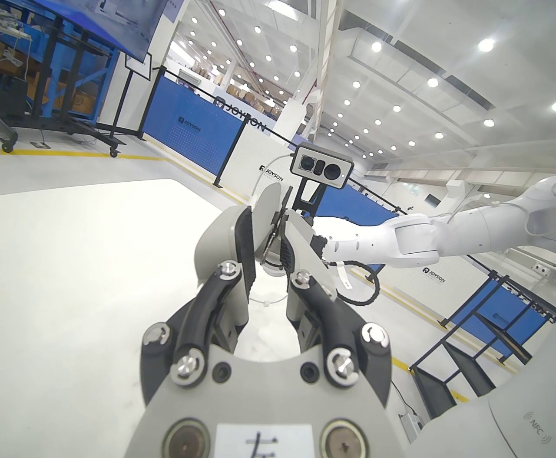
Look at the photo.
Which object, the white label at (x=264, y=440) or the blue panels at (x=195, y=126), has more distance to the camera?
Answer:
The blue panels is the farther one.
So how far away from us is the point at (x=80, y=99) in this picture?
Answer:
I'd say 2.17 metres.
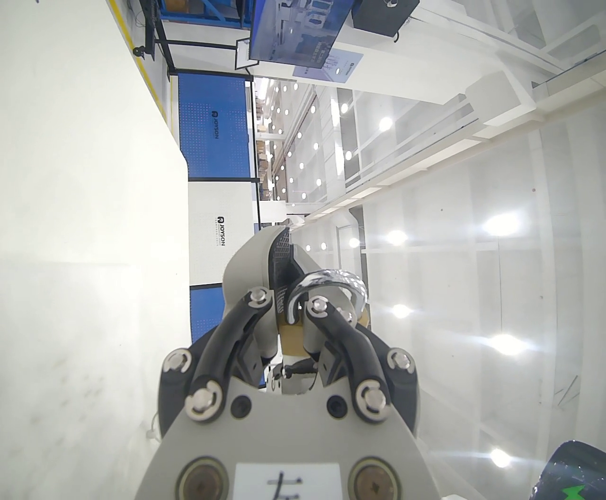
Which object, the point at (x=471, y=442) or the point at (x=263, y=124), has more distance to the camera?
Answer:
The point at (x=263, y=124) is the farther one.
So how far away from us is the point at (x=507, y=216) in this picture?
Answer:
I'd say 4.15 metres.
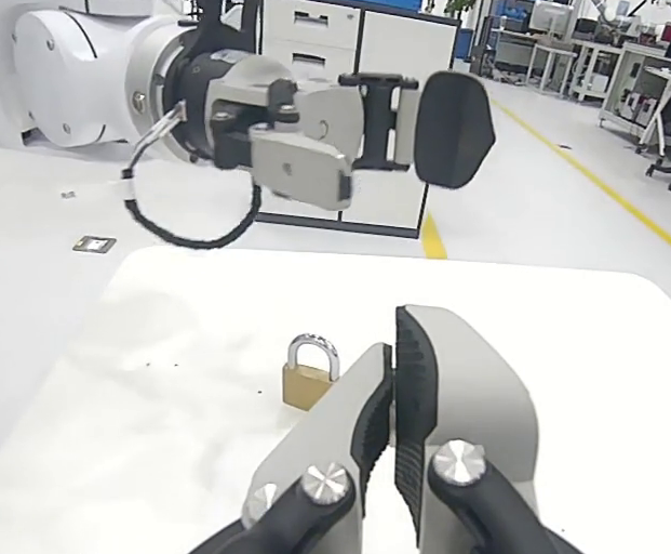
Which object, the small brass padlock at (x=311, y=376) or the point at (x=350, y=120), has more distance to the camera?
Answer:
The small brass padlock at (x=311, y=376) is the farther one.
So how far away from us is the point at (x=144, y=113) in this picture?
Answer:
I'd say 0.30 metres.
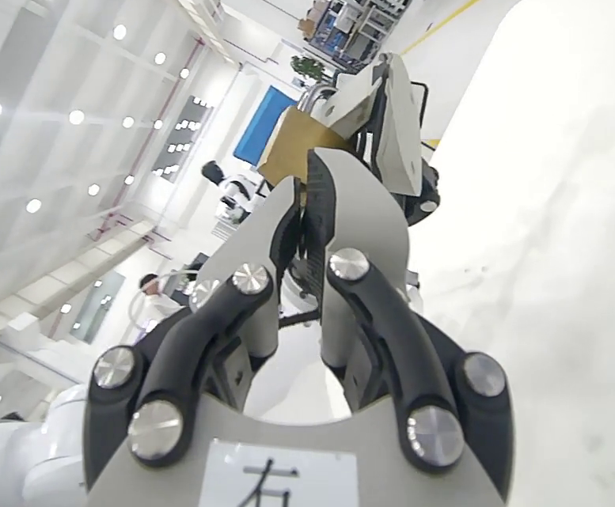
Which object, the point at (x=540, y=45) or the point at (x=187, y=236), has more distance to the camera?
Answer:
The point at (x=187, y=236) is the farther one.
So how far away from us is the point at (x=407, y=441) in this picture?
Answer:
I'd say 0.07 metres.
